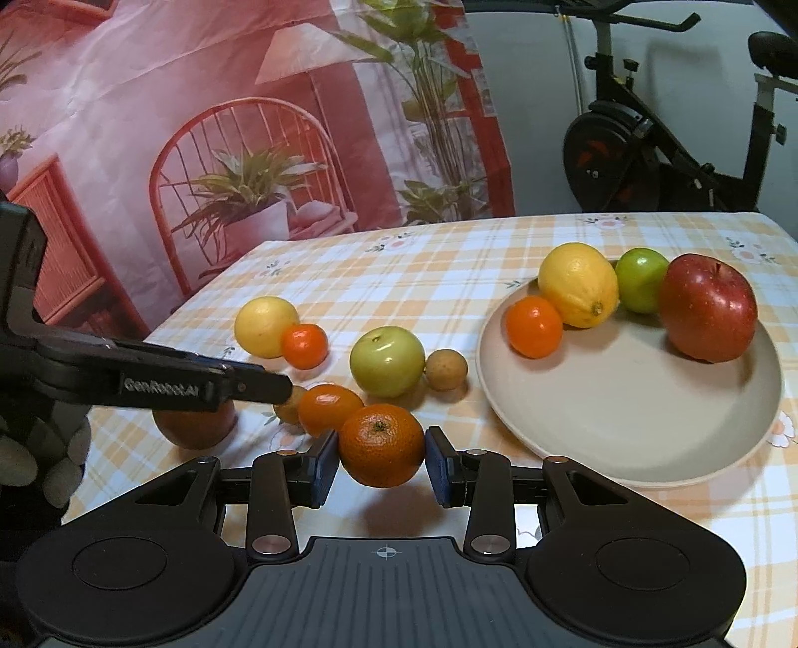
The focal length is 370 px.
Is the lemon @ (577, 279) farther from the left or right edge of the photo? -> Left
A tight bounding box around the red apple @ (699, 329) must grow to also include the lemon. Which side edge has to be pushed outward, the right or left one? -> Left
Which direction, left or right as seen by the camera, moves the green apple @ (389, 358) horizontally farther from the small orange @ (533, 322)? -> Left
